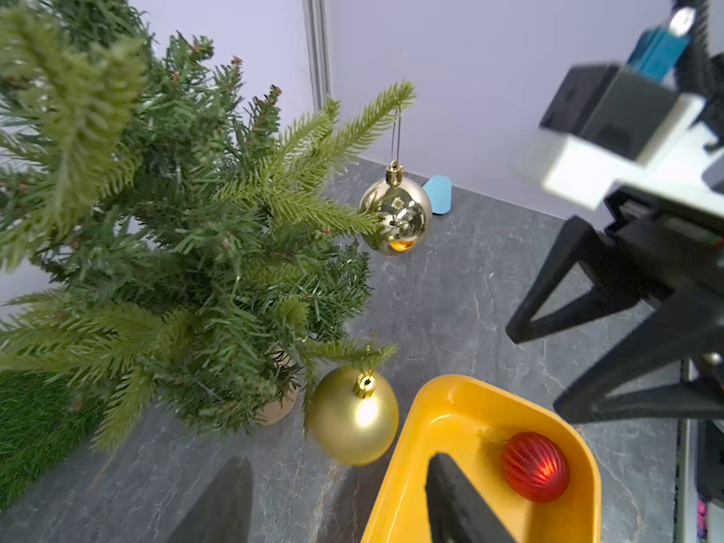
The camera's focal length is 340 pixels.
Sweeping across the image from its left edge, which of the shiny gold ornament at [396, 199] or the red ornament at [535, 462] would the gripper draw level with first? The shiny gold ornament
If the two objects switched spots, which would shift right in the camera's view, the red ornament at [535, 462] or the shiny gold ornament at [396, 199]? The shiny gold ornament
